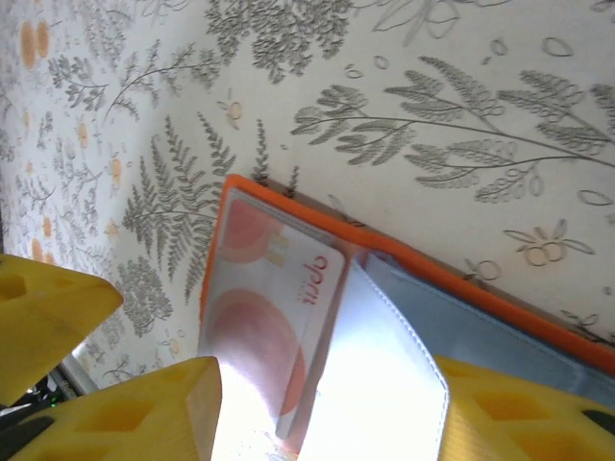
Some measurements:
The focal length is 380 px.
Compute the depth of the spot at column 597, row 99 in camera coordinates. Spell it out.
Eighty-five millimetres
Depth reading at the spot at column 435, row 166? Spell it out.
One hundred eleven millimetres
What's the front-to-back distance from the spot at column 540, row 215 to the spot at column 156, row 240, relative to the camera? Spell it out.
One hundred twenty-eight millimetres
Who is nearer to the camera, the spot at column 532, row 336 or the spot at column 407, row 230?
The spot at column 532, row 336
